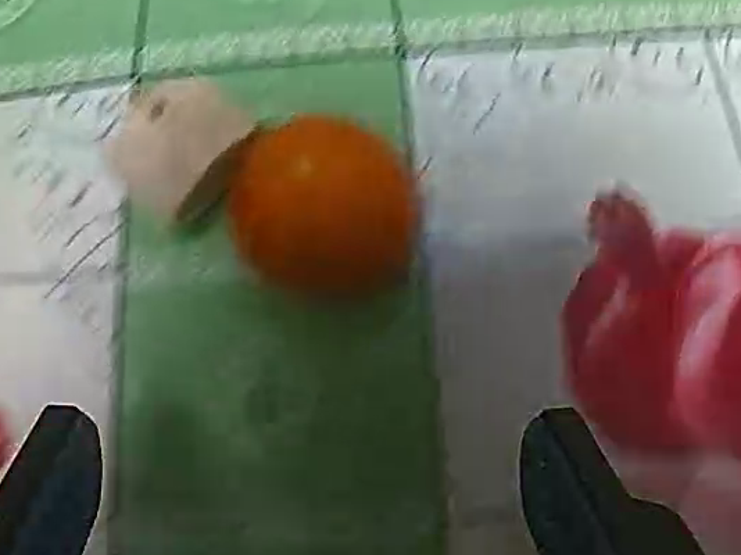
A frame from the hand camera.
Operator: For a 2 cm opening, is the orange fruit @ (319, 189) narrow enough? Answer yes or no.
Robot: No
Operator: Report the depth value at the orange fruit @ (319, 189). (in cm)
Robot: 14
